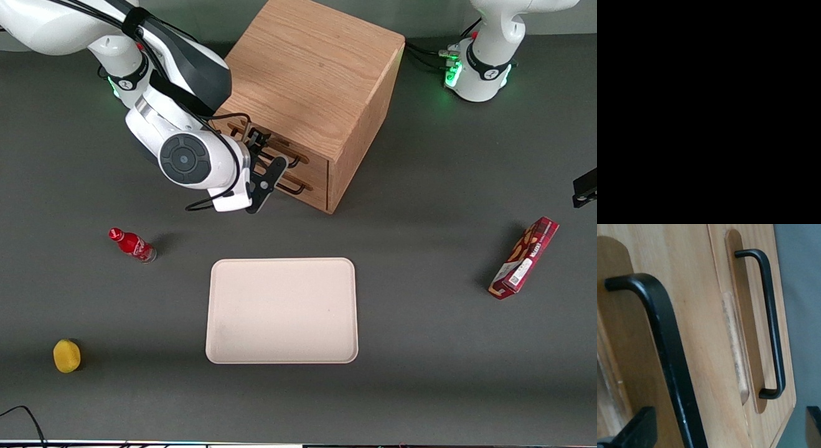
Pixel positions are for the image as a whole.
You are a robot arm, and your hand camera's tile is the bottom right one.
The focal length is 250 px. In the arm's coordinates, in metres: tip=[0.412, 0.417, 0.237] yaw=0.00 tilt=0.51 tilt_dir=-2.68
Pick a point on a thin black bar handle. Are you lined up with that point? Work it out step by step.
Thin black bar handle: pixel (666, 363)
Going straight down, the gripper lands at: (816, 304)
Error right in the picture ~ -0.020 m
Error up in the picture ~ 0.041 m, ignoring height (the point only appears below the landing spot because of the viewpoint)
Picture right, in the arm's axes = (cos(yaw), sin(yaw)) = (cos(0.00), sin(0.00)) = (1.000, 0.000)
Picture up, in the arm's axes = (-sin(yaw), cos(yaw)) = (0.000, 1.000)
Move = error right * picture right + error up * picture up = -0.020 * (1.000, 0.000) + 0.041 * (0.000, 1.000) = (-0.020, 0.041) m
New position = tip + move = (0.412, 0.417) + (-0.020, 0.041) = (0.392, 0.458) m
Distance to move = sqrt((-0.020)**2 + 0.041**2) = 0.046 m
Lined up (within 0.02 m)? 0.046 >= 0.02, so no
